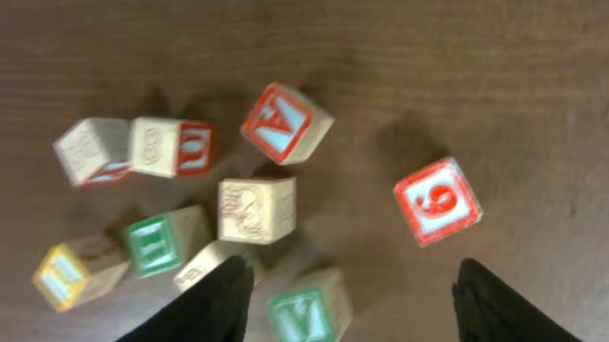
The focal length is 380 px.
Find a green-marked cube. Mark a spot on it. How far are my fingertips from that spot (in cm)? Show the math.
Where the fingertips would meet: at (349, 277), depth ~ 9.5 cm
Green-marked cube: at (310, 313), depth ~ 18.5 cm
Forward = object depth - fingertip depth = 18.5 - 9.5 = 9.0 cm
Right of the fingertips ~ -1.9 cm
Down from the fingertips ~ 5.1 cm
Distance = sqrt(forward**2 + right**2 + down**2) = sqrt(9.0**2 + (-1.9)**2 + 5.1**2) = 10.5 cm
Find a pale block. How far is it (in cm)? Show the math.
Position in the image: (255, 201)
Edges: (218, 211), (295, 211)
Size in pixels = 295 - 218 = 77 px
Real size ~ 4.1 cm
Distance from the camera = focal length * real size / size in pixels = 380 * 4.1 / 77 = 20.2 cm
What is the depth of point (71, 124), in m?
0.267
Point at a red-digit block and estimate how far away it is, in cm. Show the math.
Position in the image: (441, 209)
Edges: (422, 170), (453, 232)
Size in pixels = sqrt((453 - 422)**2 + (232 - 170)**2) = 69 px
Real size ~ 3.0 cm
Distance from the camera = focal length * real size / size in pixels = 380 * 3.0 / 69 = 16.5 cm
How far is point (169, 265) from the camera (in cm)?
20.7
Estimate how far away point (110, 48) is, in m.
0.259
